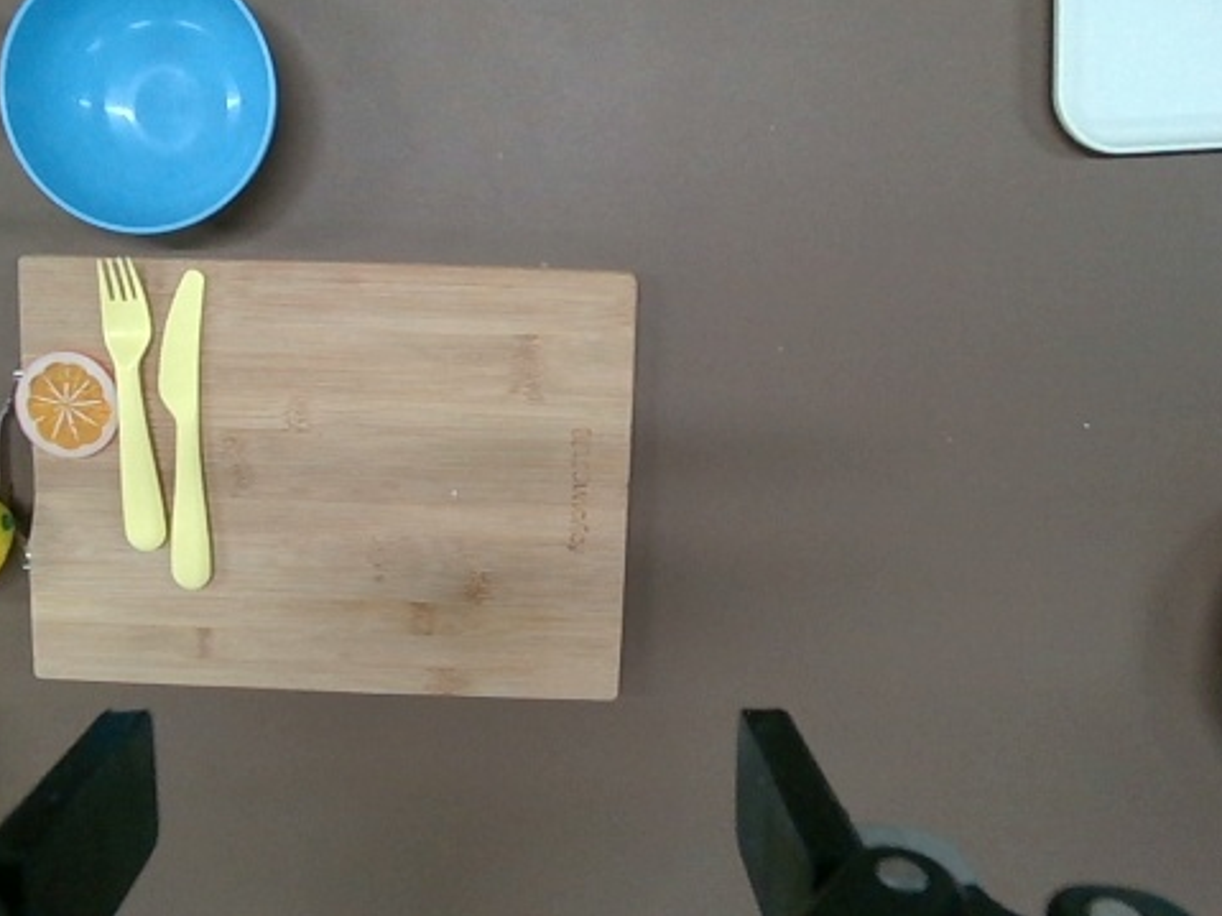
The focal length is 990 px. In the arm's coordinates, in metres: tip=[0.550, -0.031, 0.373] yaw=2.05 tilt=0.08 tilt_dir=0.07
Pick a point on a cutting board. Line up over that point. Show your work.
Cutting board: pixel (419, 424)
Spot straight below the gripper: (511, 367)
Offset right in the image ≈ -0.050 m
Offset up in the image ≈ -0.029 m
Image right, in the arm's axes = (cos(yaw), sin(yaw)) = (cos(2.05), sin(2.05)) = (-0.461, 0.887)
Image up, in the arm's axes = (-sin(yaw), cos(yaw)) = (-0.887, -0.461)
Move = offset right * image right + offset up * image up = -0.050 * (-0.461, 0.887) + (-0.029) * (-0.887, -0.461) = (0.049, -0.031) m
Target = tip + move = (0.550, -0.031) + (0.049, -0.031) = (0.599, -0.062) m
Distance to move = sqrt(0.049^2 + (-0.031)^2) = 0.058 m
Lined up to begin with (within 0.02 m)? 0.058 >= 0.02, so no
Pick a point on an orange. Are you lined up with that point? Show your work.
Orange: pixel (62, 396)
Spot straight below the gripper: (511, 367)
Offset right in the image ≈ -0.242 m
Offset up in the image ≈ -0.010 m
Image right, in the arm's axes = (cos(yaw), sin(yaw)) = (cos(2.05), sin(2.05)) = (-0.461, 0.887)
Image up, in the arm's axes = (-sin(yaw), cos(yaw)) = (-0.887, -0.461)
Move = offset right * image right + offset up * image up = -0.242 * (-0.461, 0.887) + (-0.010) * (-0.887, -0.461) = (0.120, -0.210) m
Target = tip + move = (0.550, -0.031) + (0.120, -0.210) = (0.670, -0.241) m
Distance to move = sqrt(0.120^2 + (-0.210)^2) = 0.242 m
Lined up (within 0.02 m)? 0.242 >= 0.02, so no
